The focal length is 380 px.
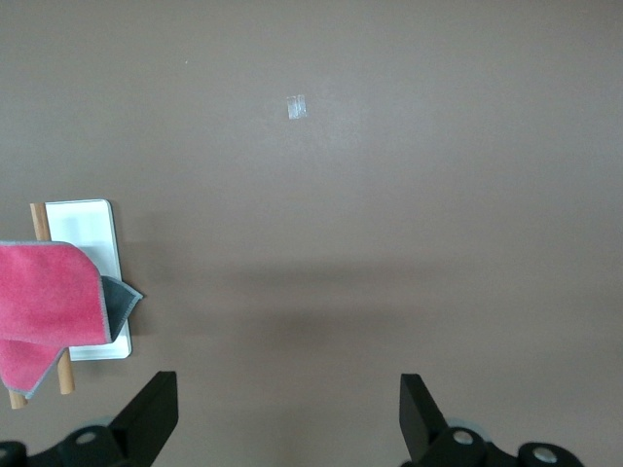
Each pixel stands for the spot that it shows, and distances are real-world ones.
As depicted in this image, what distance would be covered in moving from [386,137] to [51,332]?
488mm

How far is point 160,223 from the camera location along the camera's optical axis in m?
0.543

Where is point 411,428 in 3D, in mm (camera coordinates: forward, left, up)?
(131, -34, -67)

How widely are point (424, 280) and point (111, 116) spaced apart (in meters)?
0.500

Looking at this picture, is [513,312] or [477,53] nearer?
[477,53]

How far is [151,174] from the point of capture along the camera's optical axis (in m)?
0.533

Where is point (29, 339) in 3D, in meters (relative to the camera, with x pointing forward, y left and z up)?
(0.437, 0.333, -0.119)

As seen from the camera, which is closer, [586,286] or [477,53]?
[477,53]

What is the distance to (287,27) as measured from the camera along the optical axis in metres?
0.498

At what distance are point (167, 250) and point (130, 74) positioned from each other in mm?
249

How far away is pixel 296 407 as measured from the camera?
1.902 feet

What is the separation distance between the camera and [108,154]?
53.1cm

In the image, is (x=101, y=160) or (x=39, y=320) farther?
(x=101, y=160)

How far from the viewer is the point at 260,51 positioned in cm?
50.4

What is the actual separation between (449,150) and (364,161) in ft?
0.383

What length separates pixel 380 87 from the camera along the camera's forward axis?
1.661ft

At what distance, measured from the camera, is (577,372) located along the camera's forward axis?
0.557 metres

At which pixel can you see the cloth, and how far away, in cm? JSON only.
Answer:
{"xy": [49, 291], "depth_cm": 44.3}
